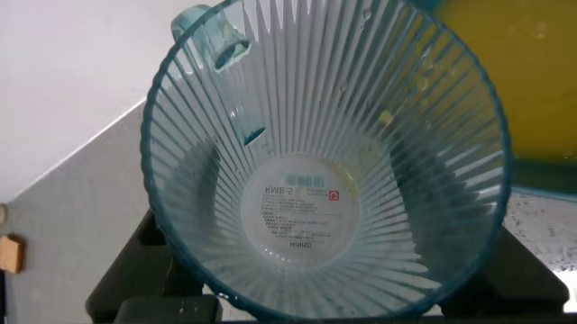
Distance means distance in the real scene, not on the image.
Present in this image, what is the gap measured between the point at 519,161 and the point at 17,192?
114.7 cm

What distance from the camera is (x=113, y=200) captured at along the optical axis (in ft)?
1.986

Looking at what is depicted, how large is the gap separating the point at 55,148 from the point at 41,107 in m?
0.192

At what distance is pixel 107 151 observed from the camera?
627mm

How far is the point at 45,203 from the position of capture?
0.779 meters

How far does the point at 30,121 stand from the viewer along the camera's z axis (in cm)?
52.7

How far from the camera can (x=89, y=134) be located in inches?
24.78

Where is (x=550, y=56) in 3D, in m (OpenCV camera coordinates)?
(0.232, -0.091, 0.250)

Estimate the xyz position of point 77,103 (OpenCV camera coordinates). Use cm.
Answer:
(-36.4, -10.3, 51.0)

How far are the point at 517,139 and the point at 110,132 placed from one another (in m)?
0.691

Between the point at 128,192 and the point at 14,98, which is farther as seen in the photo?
the point at 128,192

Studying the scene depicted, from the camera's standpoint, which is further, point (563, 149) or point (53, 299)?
point (53, 299)

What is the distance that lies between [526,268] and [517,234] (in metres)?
0.245

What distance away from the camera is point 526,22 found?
258mm

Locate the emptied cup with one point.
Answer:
[325, 157]

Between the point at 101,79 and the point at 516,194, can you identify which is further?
the point at 101,79

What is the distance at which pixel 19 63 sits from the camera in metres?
0.395

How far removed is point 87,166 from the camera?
669mm
